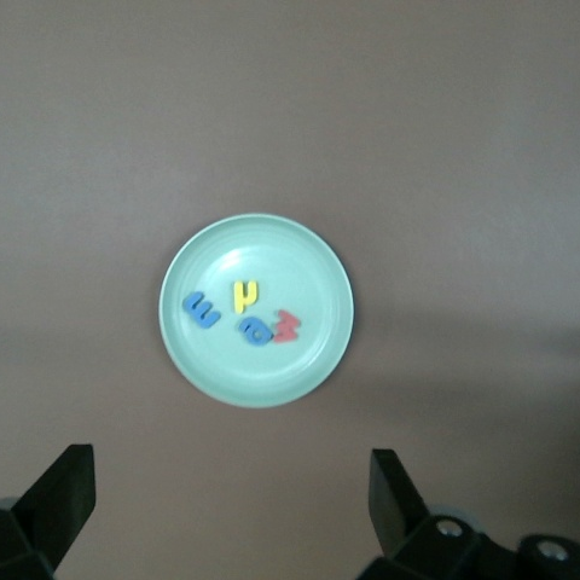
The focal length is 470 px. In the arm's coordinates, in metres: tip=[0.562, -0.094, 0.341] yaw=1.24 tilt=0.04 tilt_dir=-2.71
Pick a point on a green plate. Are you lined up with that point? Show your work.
Green plate: pixel (256, 242)
Going straight down, the gripper lands at: (262, 335)
Offset right in the image ≈ -0.004 m
Offset up in the image ≈ 0.098 m
Image right, in the arm's axes = (cos(yaw), sin(yaw)) = (cos(1.24), sin(1.24)) = (0.325, 0.946)
Image up, in the arm's axes = (-sin(yaw), cos(yaw)) = (-0.946, 0.325)
Move = offset right * image right + offset up * image up = -0.004 * (0.325, 0.946) + 0.098 * (-0.946, 0.325) = (-0.094, 0.028) m
Target = tip + move = (0.562, -0.094) + (-0.094, 0.028) = (0.468, -0.066) m
Length of the move = sqrt((-0.094)^2 + 0.028^2) = 0.098 m
Lined up (within 0.02 m)? 0.098 >= 0.02, so no
